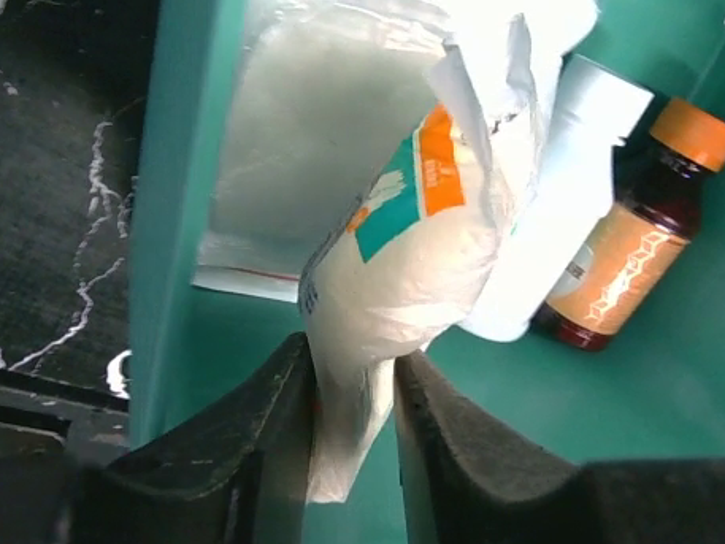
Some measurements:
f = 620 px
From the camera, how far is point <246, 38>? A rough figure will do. Somewhere near 14 cm.
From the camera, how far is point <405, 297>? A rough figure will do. Somewhere near 11 cm.
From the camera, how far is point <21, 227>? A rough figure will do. Somewhere near 20 cm.
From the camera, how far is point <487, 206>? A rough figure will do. Somewhere near 11 cm.
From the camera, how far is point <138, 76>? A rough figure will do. Somewhere near 18 cm.
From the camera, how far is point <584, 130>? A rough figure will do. Somewhere near 20 cm.
